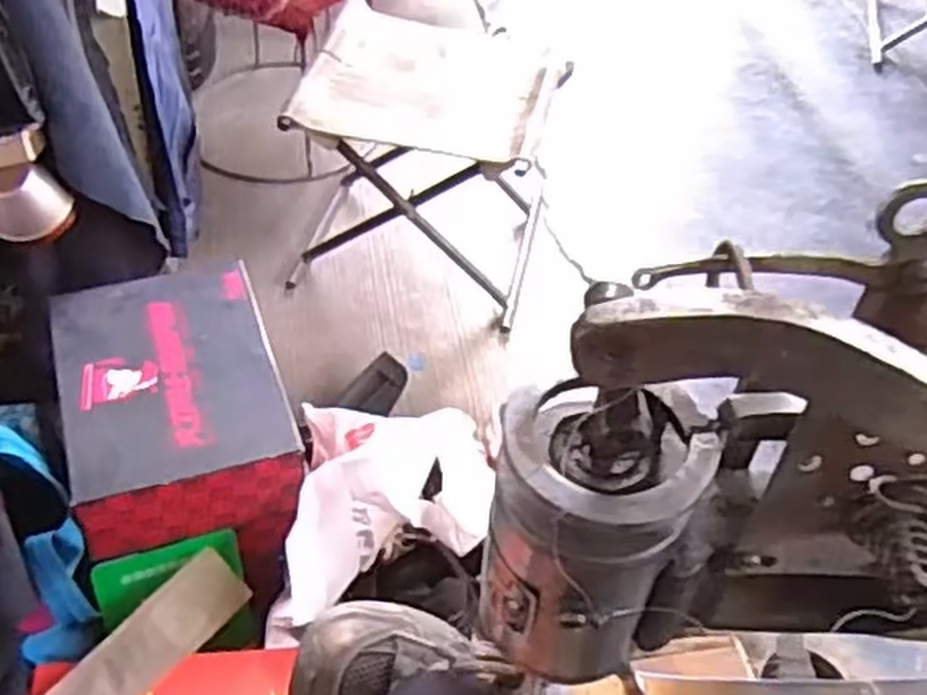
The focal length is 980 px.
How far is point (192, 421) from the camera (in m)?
0.749
